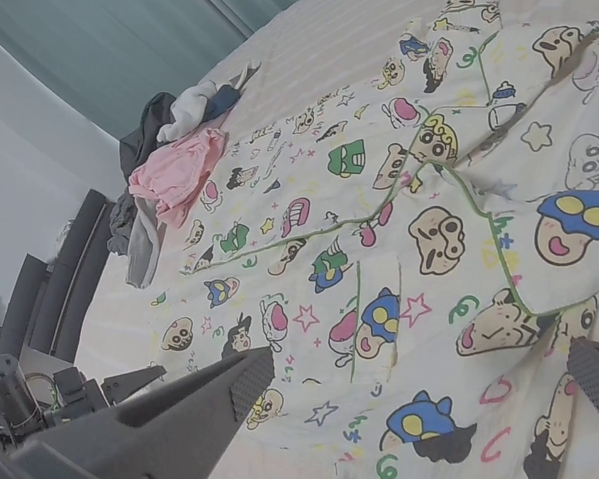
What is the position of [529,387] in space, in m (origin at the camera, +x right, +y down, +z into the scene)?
(0.111, 0.083, 0.130)

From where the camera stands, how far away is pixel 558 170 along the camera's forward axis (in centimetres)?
15.4

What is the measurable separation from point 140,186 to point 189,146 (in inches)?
5.69

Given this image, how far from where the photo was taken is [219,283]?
0.41 metres

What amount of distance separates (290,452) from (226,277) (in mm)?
215

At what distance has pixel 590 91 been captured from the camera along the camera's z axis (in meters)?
0.14

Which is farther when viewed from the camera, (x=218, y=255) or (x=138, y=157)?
(x=138, y=157)

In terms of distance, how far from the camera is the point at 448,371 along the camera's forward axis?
160 millimetres

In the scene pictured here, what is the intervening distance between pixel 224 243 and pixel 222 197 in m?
0.11

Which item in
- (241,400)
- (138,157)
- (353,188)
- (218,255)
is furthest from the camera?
(138,157)

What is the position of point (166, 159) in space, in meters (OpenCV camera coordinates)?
(-0.297, -0.162, 0.697)

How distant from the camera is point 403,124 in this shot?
0.29 meters

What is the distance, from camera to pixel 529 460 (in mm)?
120

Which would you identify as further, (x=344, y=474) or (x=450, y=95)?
(x=450, y=95)

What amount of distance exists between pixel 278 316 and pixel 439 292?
16.9cm

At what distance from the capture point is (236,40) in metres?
1.59

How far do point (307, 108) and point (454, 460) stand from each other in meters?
0.45

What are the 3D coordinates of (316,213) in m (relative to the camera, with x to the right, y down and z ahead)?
(0.017, -0.027, 0.337)

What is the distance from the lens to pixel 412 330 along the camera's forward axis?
0.20 metres

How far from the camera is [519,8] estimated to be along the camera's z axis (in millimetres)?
230

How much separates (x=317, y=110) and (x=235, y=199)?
18.3 cm

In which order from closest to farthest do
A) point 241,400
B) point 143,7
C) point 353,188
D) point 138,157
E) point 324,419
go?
point 241,400
point 324,419
point 353,188
point 138,157
point 143,7

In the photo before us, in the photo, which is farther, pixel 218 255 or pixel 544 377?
pixel 218 255
